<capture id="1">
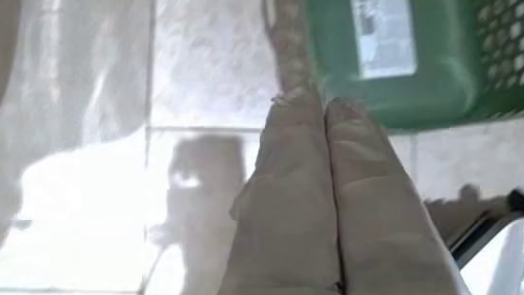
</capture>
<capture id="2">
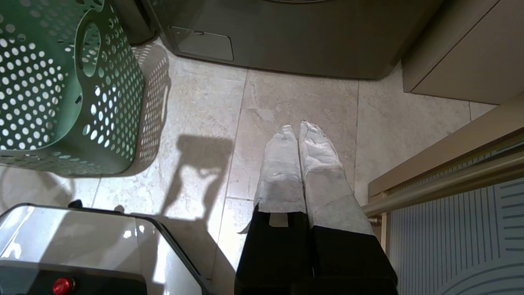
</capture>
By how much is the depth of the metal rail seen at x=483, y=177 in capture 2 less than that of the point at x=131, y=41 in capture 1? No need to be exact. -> 51 cm
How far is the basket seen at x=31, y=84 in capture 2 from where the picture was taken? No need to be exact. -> 73 cm
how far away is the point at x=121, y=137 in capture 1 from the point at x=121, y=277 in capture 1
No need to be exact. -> 17 cm
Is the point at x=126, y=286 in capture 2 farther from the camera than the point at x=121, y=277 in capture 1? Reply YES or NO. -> NO
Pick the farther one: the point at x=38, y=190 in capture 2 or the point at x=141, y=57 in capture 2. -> the point at x=141, y=57 in capture 2
